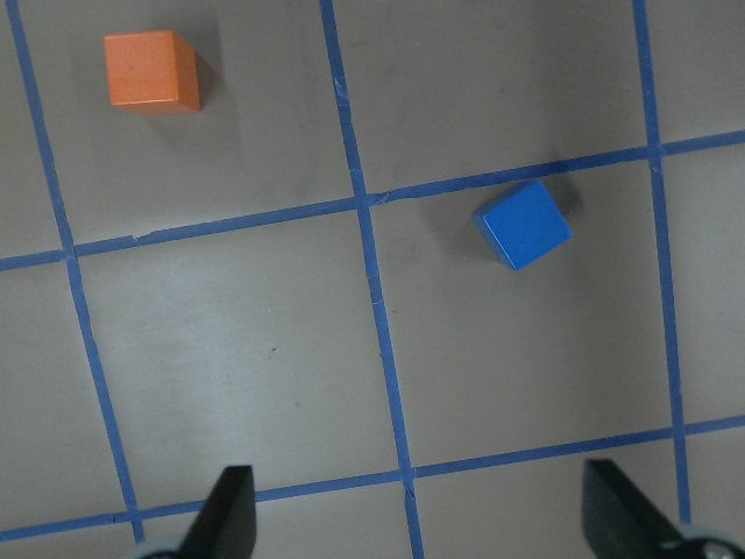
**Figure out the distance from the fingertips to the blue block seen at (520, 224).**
About 26.8cm.

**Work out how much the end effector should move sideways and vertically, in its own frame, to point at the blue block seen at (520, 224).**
Right 9.3cm; up 7.2cm.

